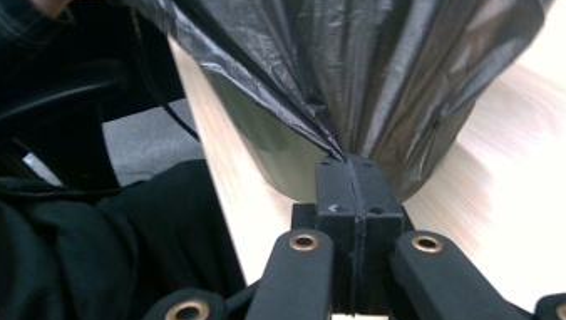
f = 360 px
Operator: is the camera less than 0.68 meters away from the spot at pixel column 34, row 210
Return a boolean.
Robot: true
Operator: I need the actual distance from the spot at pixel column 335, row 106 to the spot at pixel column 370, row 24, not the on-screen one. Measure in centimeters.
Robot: about 3.9 centimeters
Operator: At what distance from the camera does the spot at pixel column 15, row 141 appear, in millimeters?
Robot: about 485 millimeters
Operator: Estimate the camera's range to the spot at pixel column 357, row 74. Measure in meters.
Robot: about 0.138 meters
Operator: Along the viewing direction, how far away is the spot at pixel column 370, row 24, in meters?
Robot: about 0.139 meters
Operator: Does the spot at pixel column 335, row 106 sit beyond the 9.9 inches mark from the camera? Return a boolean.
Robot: false
